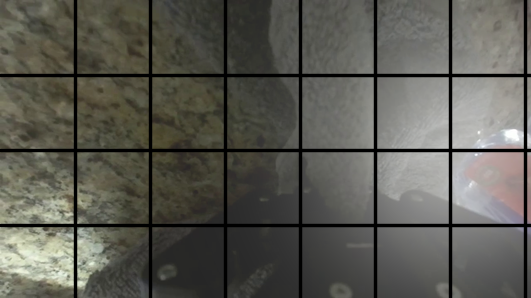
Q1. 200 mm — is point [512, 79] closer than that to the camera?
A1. no

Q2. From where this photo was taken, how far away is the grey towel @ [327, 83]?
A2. ~108 mm

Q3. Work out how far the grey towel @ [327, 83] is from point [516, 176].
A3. ~185 mm

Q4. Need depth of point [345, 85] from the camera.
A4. ~108 mm

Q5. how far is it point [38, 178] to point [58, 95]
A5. ~58 mm

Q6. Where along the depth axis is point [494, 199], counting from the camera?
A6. ~220 mm

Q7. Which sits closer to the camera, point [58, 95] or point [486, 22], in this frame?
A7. point [58, 95]

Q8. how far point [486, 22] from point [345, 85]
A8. ~170 mm

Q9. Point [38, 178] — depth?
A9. ~186 mm

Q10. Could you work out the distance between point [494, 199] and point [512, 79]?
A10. ~96 mm

